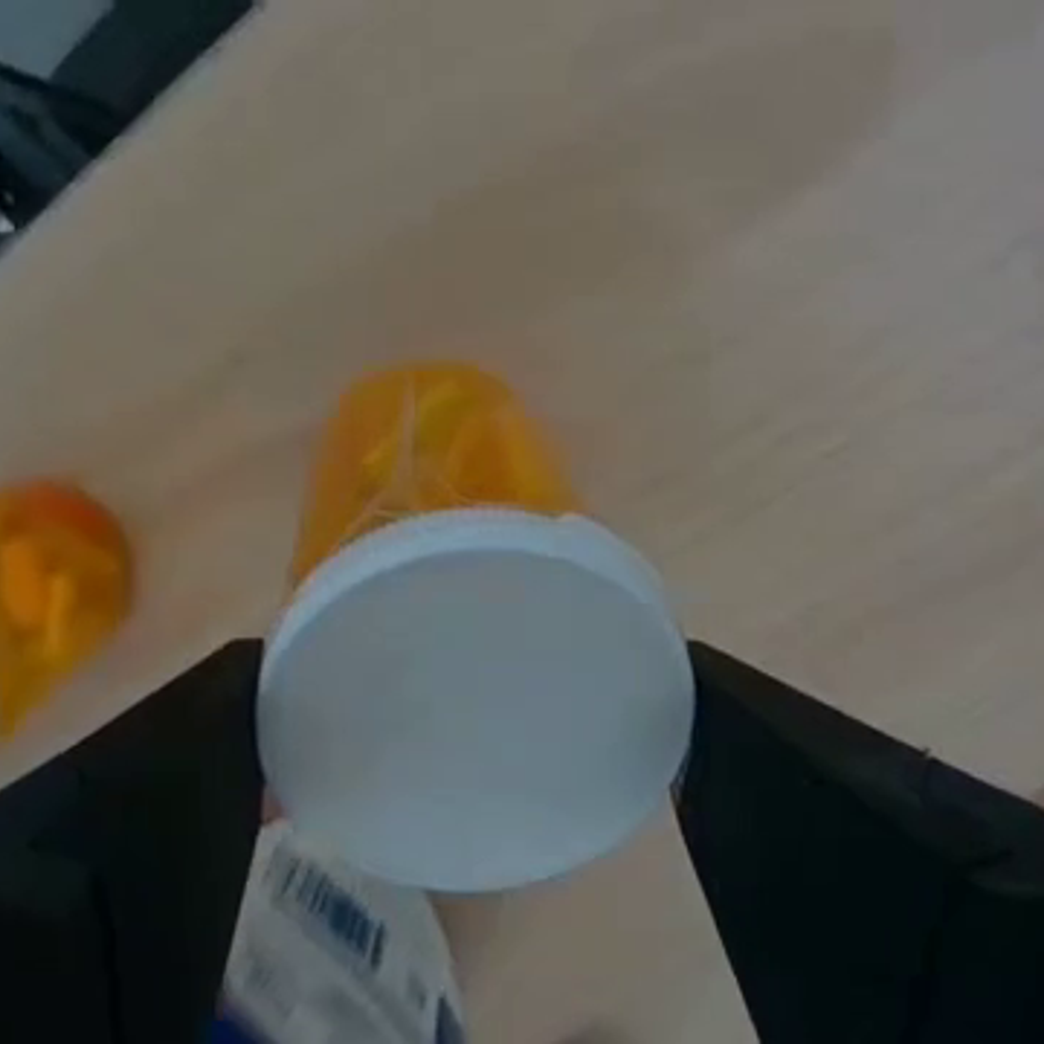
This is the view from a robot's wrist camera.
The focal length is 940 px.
| the white cap at pixel (479, 680) grasp width | 0.042 m |
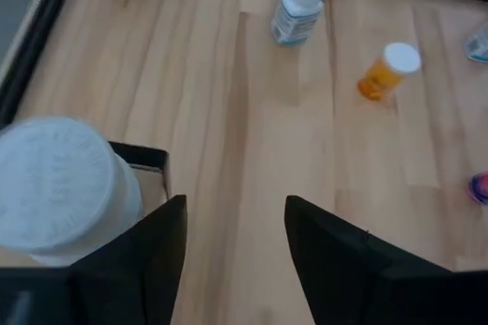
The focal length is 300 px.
| the white-capped orange bottle at pixel (398, 62) grasp width | 0.038 m |
